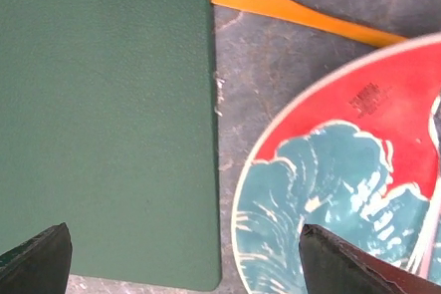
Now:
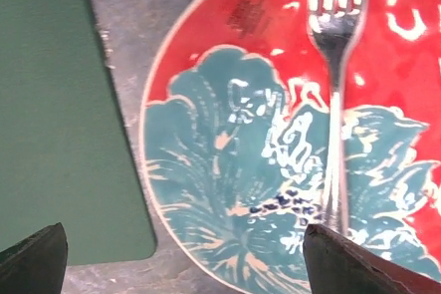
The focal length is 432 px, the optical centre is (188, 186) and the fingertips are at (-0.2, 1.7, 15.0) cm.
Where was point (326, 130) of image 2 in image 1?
[419, 215]
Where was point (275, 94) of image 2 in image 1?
[377, 173]
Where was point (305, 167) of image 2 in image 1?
[387, 245]
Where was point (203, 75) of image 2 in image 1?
[312, 143]
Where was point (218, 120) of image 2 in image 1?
[314, 185]
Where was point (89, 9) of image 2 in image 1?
[211, 57]
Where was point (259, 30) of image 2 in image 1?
[378, 113]
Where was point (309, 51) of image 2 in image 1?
[423, 141]
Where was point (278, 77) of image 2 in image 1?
[385, 159]
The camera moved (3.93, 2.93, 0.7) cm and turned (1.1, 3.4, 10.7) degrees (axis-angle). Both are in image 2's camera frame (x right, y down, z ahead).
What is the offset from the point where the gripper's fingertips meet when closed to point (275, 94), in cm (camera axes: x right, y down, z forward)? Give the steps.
In image 1: (377, 173)
Lens distortion: small
Without the rotation = (377, 173) rotated by (-1.1, -3.4, -10.7) degrees = (342, 150)
Shift in x = 342 - 275 = 67 px
Pixels from centre = 342 - 188 = 154 px
Depth = (focal length * move right - pixels from centre * move ahead) / shift = (432 * 3.93 - 154 * 0.7) / 67 = (1697.76 - 107.8) / 67 = 1589.96 / 67 = 23.7 cm
Right of the camera = (x - centre x) * depth / focal length = (275 - 188) * 23.7 / 432 = 4.8 cm
Down from the camera = (y - centre y) * depth / focal length = (94 - 186) * 23.7 / 432 = -5.0 cm
From the fingertips = (right, down, depth) - fingertips = (4.8, -5.0, 23.7) - (-0.2, 1.7, 15.0) = (5.0, -6.7, 8.7) cm
Would the fingertips close on that exact spot? no
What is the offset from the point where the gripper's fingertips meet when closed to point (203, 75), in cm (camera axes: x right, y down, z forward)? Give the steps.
In image 1: (312, 143)
Lens distortion: small
Without the rotation = (312, 143) rotated by (-1.1, -3.4, -10.7) degrees = (275, 132)
Shift in x = 275 - 203 = 72 px
Pixels from centre = 275 - 188 = 87 px
Depth = (focal length * move right - pixels from centre * move ahead) / shift = (432 * 3.93 - 87 * 0.7) / 72 = (1697.76 - 60.9) / 72 = 1636.86 / 72 = 22.7 cm
Right of the camera = (x - centre x) * depth / focal length = (203 - 188) * 22.7 / 432 = 0.8 cm
Down from the camera = (y - centre y) * depth / focal length = (75 - 186) * 22.7 / 432 = -5.8 cm
From the fingertips = (right, down, depth) - fingertips = (0.8, -5.8, 22.7) - (-0.2, 1.7, 15.0) = (1.0, -7.5, 7.7) cm
Would the fingertips close on that exact spot? no
